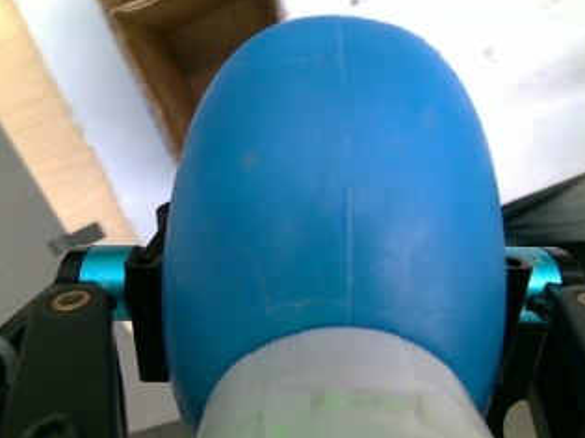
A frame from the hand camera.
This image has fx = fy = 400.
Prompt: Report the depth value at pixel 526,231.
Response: Maybe 59.5 centimetres.

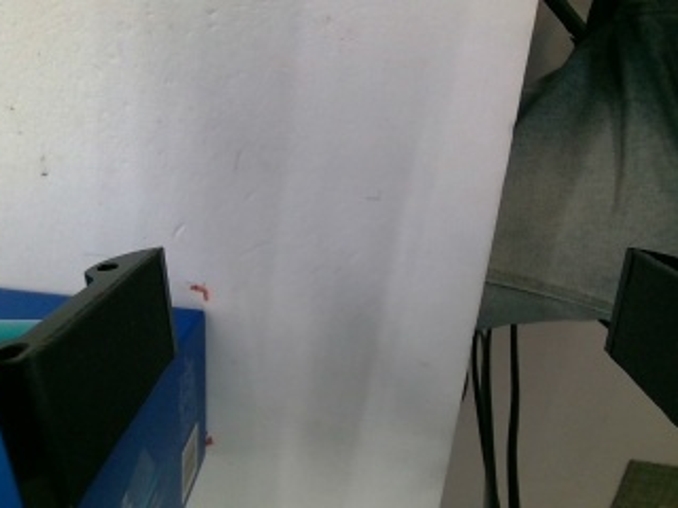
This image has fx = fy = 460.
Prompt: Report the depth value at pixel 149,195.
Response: Maybe 22.6 centimetres.

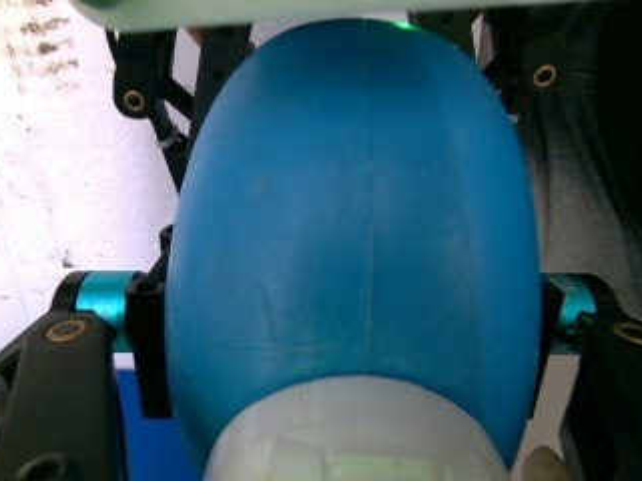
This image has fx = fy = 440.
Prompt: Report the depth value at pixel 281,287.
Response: Maybe 6.7 centimetres.

